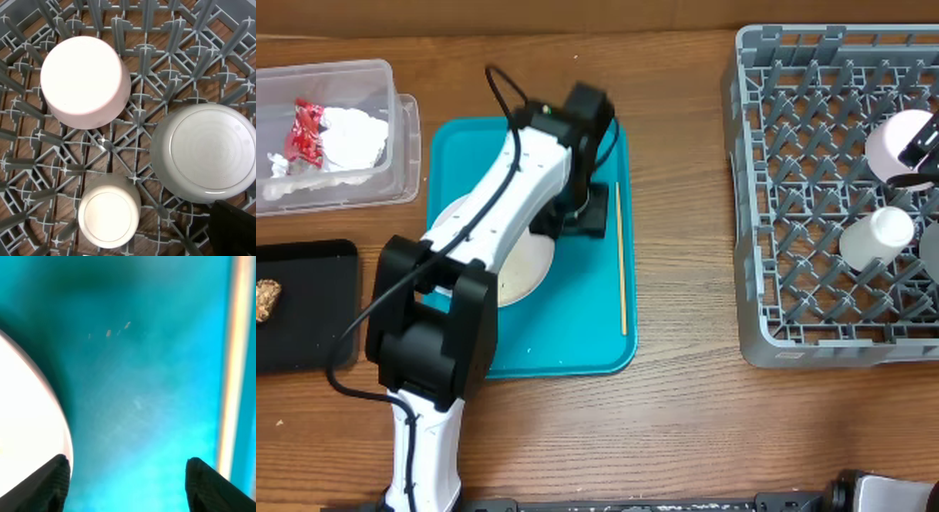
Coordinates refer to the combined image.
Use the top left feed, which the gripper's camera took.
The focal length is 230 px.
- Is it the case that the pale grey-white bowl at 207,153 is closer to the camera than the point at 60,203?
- yes
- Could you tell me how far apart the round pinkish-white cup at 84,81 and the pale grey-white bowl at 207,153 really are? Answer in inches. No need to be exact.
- roughly 6 in
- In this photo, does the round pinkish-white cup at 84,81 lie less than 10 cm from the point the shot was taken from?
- no
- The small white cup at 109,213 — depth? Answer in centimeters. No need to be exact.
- roughly 22 cm
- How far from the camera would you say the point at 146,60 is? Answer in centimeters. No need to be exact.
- roughly 30 cm
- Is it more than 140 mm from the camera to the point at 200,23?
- yes
